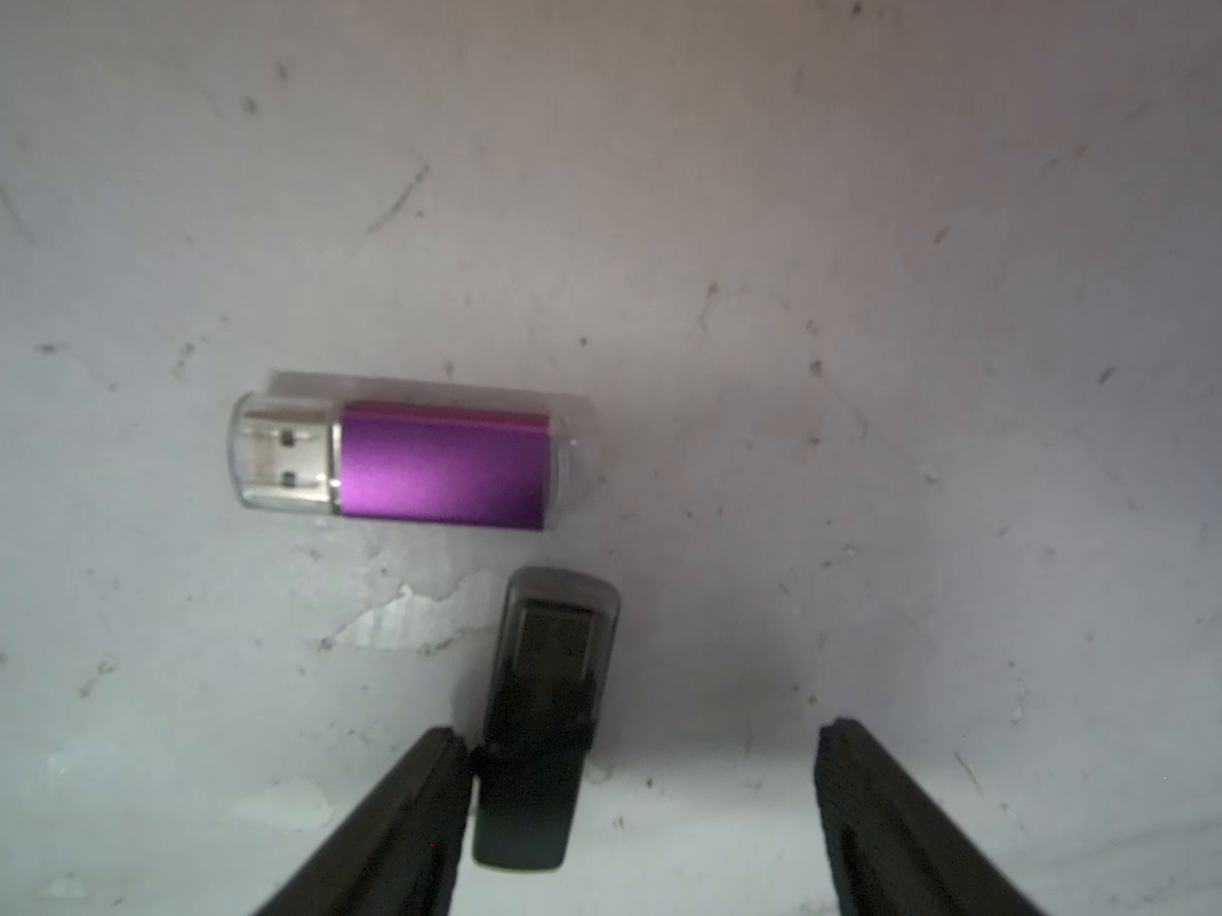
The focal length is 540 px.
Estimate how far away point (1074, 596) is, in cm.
10.2
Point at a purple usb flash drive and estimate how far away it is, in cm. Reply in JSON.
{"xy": [445, 462], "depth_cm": 8.1}
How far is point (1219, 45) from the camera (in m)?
0.08
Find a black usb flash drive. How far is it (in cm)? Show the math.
Pixel: (541, 706)
Edges: (505, 871), (570, 571)
Size in the image = √((570 - 505)² + (871 - 571)²) = 307 px
True size ≈ 5.2 cm
Distance = focal length · true size / size in the image = 540 · 5.2 / 307 = 9.1 cm
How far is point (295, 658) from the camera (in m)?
0.10
